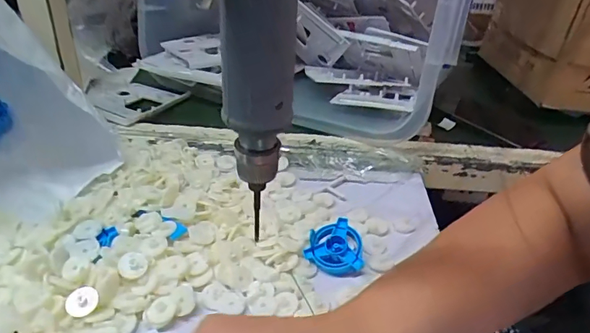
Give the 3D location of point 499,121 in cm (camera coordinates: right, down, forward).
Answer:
(32.0, -7.1, 68.8)

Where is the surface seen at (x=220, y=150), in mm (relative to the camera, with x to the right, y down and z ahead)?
(-97, -20, 572)

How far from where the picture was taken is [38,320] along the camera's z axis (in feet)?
1.055

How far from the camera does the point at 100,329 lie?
332mm

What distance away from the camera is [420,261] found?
0.880 feet

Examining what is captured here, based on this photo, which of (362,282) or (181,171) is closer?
(362,282)

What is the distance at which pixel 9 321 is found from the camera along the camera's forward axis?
31.9 cm

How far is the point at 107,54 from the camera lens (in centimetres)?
73.5

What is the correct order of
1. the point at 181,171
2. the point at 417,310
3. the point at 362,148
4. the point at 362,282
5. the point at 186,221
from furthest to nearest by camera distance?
the point at 362,148 > the point at 181,171 > the point at 186,221 > the point at 362,282 > the point at 417,310

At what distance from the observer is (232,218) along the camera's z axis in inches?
17.51

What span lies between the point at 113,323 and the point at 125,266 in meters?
0.047

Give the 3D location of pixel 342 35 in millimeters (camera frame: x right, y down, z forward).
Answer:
(74, -203, 683)

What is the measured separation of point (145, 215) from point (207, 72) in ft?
1.020

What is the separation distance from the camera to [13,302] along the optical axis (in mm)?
337

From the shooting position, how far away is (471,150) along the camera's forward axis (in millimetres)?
583

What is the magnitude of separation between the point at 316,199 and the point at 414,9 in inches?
14.49

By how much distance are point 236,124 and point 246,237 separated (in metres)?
0.236

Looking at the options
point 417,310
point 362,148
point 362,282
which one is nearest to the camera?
point 417,310

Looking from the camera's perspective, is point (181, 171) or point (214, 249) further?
point (181, 171)

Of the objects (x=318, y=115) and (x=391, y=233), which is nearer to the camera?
(x=391, y=233)

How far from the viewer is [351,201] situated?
49.7 cm

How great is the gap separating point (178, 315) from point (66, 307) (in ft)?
0.276

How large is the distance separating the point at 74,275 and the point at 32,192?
5.75 inches
